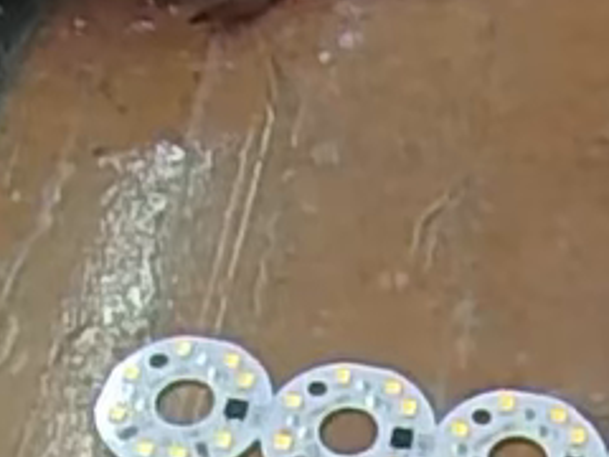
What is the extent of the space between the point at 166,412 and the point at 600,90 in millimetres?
129

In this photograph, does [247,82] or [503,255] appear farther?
[247,82]

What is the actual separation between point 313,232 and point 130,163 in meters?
0.045

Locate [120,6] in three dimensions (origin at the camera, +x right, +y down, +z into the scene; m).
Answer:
(-0.045, -0.054, 0.352)

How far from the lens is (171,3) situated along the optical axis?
0.353 meters

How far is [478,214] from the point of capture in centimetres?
29.6

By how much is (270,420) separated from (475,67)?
11.2cm

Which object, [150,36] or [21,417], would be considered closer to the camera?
[21,417]

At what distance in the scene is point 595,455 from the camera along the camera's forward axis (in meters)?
0.249

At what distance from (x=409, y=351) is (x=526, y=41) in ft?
0.329

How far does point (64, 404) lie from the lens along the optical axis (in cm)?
26.6

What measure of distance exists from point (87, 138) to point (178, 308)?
57mm

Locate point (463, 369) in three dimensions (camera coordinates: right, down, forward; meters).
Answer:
(0.030, 0.026, 0.267)

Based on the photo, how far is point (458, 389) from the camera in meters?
0.262

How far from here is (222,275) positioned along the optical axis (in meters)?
0.287

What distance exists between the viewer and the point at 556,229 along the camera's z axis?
0.960 feet

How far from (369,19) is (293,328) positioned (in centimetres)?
10.3

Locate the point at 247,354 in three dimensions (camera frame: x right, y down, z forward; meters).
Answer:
(-0.011, 0.024, 0.270)

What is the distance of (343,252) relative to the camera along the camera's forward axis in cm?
29.0

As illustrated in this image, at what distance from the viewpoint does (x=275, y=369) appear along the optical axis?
27.0 centimetres
